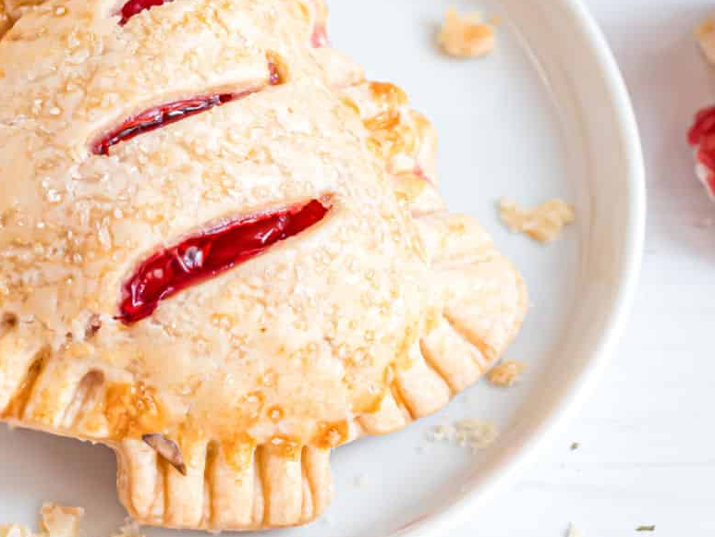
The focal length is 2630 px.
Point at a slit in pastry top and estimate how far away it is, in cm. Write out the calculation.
Position in the image: (212, 255)
Edge pixels: (119, 301), (326, 201)
Span in the image = √((326 - 119)² + (301 - 201)²) = 230 px
Actual span ≈ 3.0 cm
Depth = focal length · actual span / span in the image = 2630 · 3.0 / 230 = 34.3 cm
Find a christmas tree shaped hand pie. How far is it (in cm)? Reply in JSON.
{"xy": [174, 189], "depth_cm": 33.8}
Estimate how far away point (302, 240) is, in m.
0.340
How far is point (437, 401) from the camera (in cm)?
34.8
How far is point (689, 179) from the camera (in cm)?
39.8
